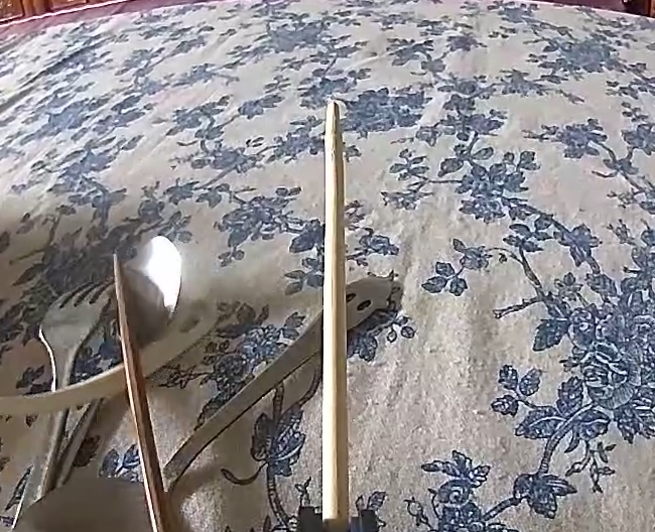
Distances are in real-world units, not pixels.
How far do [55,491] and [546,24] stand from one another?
0.506m

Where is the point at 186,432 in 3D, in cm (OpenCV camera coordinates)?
(-4.6, 5.3, 19.3)

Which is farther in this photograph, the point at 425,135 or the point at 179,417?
the point at 425,135

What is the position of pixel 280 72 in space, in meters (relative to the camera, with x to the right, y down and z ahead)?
(-0.033, -0.140, 0.431)

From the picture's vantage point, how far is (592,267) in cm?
23.6

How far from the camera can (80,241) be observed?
291mm

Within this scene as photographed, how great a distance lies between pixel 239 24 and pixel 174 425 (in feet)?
1.473

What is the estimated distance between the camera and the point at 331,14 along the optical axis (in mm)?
538

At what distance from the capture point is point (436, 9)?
53.0 cm

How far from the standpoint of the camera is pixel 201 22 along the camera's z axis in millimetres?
575

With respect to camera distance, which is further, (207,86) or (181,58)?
(181,58)

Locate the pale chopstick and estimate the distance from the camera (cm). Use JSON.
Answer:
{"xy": [335, 322], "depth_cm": 16.0}

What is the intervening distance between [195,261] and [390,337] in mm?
95

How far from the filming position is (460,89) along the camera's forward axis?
0.380m

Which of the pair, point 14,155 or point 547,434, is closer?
point 547,434

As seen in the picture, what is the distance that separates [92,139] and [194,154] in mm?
94

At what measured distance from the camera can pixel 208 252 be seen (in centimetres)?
26.8

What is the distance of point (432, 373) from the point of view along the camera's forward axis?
20.2 cm
